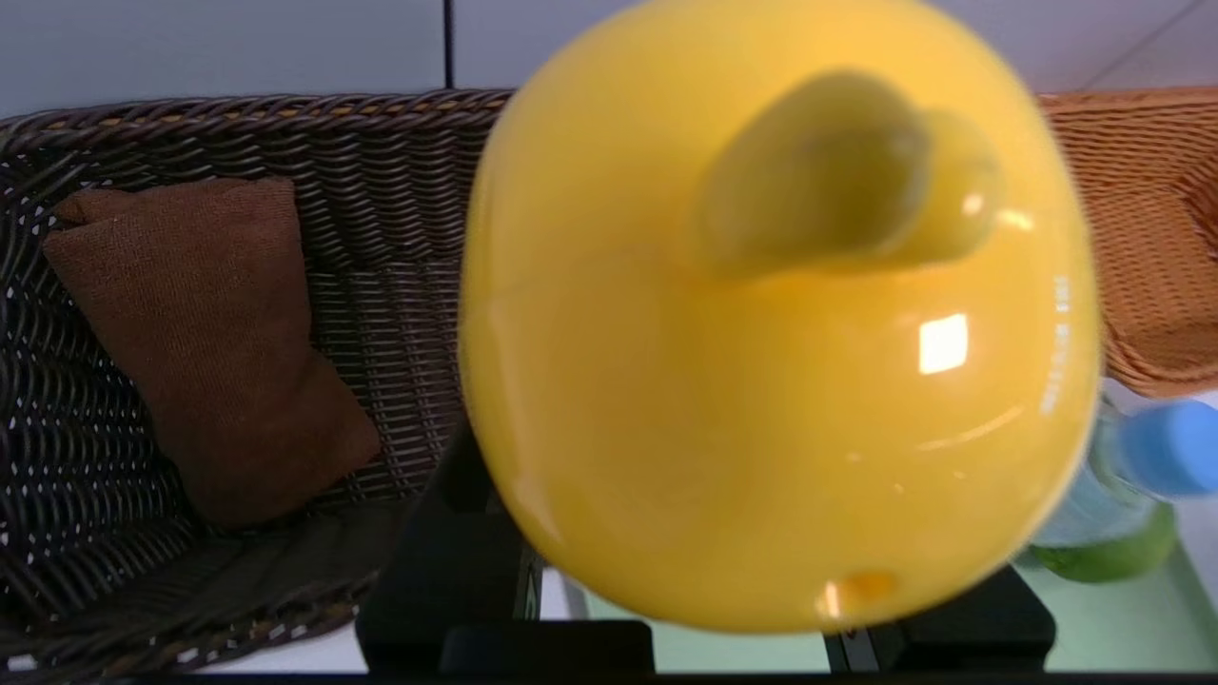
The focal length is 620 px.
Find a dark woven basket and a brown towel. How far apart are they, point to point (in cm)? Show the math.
Dark woven basket: pixel (141, 593), depth ≈ 21.5 cm
Brown towel: pixel (179, 264), depth ≈ 22.0 cm
Difference in the image plane ≈ 11.7 cm
Depth difference = 22.0 − 21.5 = 0.5 cm
Straight-line distance = √(difference in the image plane² + depth difference²) = √(11.7² + 0.5²) = 11.7 cm
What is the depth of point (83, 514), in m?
0.222
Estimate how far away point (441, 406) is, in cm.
31.7
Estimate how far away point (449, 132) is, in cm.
27.1
